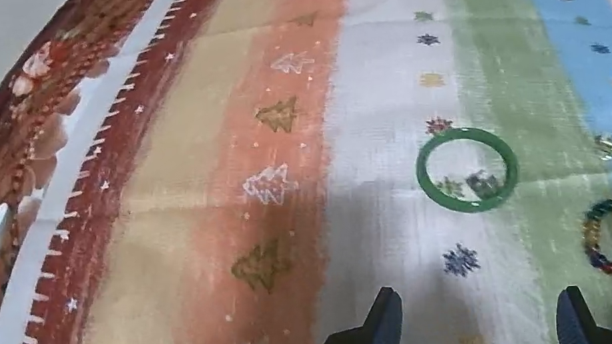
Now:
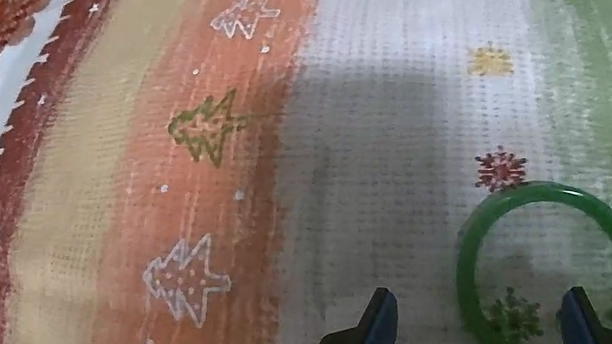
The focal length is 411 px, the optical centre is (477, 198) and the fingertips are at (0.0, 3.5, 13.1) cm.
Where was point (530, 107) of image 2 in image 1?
[455, 100]
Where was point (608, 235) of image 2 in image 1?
[498, 152]
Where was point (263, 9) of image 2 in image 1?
[304, 59]
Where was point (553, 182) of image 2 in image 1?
[467, 130]
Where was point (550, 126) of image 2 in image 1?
[465, 107]
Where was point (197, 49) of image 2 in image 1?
[265, 78]
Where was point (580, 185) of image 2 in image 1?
[481, 129]
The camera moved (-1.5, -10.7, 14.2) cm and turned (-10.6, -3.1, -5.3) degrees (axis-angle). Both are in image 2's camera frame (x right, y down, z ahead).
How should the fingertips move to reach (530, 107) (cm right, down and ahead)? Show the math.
Same point in image 1: (455, 100)
Lens distortion: small
Without the rotation = (455, 100) rotated by (10.6, 3.1, 5.3) degrees = (490, 14)
Parallax in y = 14 - 107 = -93 px
Pixels from centre = 14 - 198 = -184 px
Depth = (focal length * move down - pixels from centre * move ahead) / parallax = (411 * (-10.7) - (-184) * 14.2) / (-93) = (-4397.7 - (-2612.8)) / (-93) = -1784.9 / (-93) = 19.2 cm
Right of the camera ~ 2.5 cm
Down from the camera ~ -4.4 cm
From the fingertips = (right, down, depth) - fingertips = (2.5, -4.4, 19.2) - (0.0, 3.5, 13.1) = (2.5, -7.9, 6.1) cm
If I closed now, would that point be between the fingertips? no
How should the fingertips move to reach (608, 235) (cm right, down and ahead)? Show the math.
Same point in image 1: (498, 152)
Lens distortion: small
Without the rotation = (498, 152) rotated by (10.6, 3.1, 5.3) degrees = (530, 75)
Parallax in y = 75 - 235 = -160 px
Pixels from centre = 75 - 198 = -123 px
Depth = (focal length * move down - pixels from centre * move ahead) / parallax = (411 * (-10.7) - (-123) * 14.2) / (-160) = (-4397.7 - (-1746.6)) / (-160) = -2651.1 / (-160) = 16.6 cm
Right of the camera ~ 5.5 cm
Down from the camera ~ 1.5 cm
From the fingertips = (right, down, depth) - fingertips = (5.5, 1.5, 16.6) - (0.0, 3.5, 13.1) = (5.5, -2.0, 3.5) cm
If I closed now, would that point be between the fingertips? no
